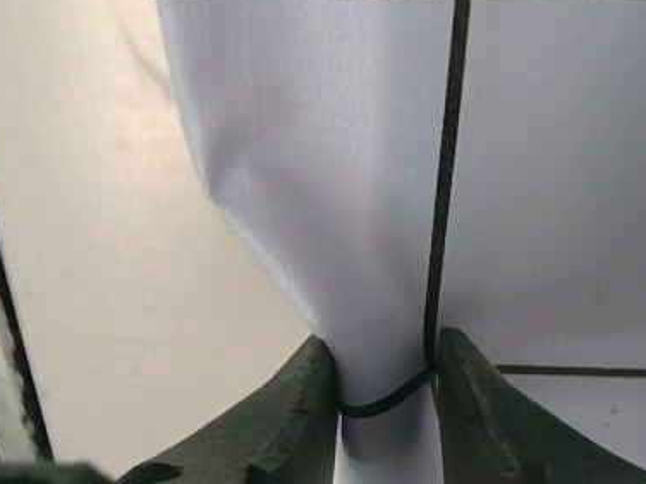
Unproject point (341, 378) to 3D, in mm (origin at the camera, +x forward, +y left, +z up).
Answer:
(145, -4, -30)

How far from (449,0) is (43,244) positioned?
9.5cm

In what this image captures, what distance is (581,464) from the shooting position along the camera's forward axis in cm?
7.2

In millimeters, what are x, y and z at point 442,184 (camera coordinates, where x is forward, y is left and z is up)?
(135, -24, 12)

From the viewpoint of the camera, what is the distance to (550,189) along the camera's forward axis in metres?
0.13

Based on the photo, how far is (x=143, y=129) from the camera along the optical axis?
0.434 feet

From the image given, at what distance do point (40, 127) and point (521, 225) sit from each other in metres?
0.10

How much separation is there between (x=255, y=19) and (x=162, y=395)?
9.0 cm

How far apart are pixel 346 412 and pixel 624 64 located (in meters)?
0.09

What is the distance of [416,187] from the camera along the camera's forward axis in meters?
0.14

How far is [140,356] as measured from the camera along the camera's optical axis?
0.519 ft

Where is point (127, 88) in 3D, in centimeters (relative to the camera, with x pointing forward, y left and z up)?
(12.9, 3.5, 2.8)

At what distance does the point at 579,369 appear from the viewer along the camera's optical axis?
15.5 centimetres

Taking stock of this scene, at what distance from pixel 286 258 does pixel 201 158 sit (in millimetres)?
25

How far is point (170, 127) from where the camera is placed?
0.13 meters

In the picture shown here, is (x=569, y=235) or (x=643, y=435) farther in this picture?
(x=643, y=435)

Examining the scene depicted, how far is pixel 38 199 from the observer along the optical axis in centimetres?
14.1

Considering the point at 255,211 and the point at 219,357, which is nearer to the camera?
the point at 255,211

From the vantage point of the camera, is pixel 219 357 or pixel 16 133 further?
pixel 219 357

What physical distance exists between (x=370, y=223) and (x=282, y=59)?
0.04 meters

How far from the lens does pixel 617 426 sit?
16.2cm
